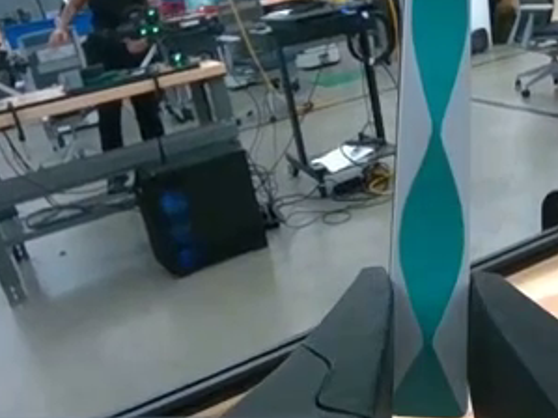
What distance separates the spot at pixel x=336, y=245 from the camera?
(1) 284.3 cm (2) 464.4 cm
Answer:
1
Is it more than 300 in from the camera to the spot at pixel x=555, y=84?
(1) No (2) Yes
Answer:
1
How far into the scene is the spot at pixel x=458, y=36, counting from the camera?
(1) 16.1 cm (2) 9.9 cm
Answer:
2
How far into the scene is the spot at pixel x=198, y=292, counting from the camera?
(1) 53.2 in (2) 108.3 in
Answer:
2
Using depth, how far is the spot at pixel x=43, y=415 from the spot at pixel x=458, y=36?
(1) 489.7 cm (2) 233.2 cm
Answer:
2
